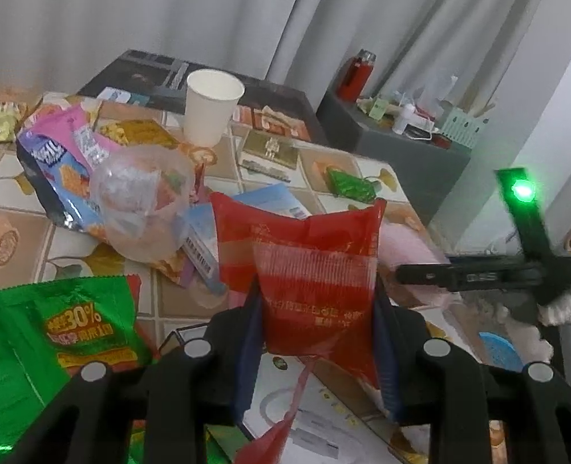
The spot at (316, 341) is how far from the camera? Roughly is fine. Depth: 10 centimetres.
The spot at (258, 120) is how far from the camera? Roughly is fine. Depth: 70 centimetres.
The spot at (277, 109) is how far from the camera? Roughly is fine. Depth: 78 centimetres.
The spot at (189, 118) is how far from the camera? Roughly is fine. Depth: 41 centimetres.
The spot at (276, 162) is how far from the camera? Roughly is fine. Depth: 43 centimetres.
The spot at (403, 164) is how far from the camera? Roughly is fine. Depth: 112 centimetres.
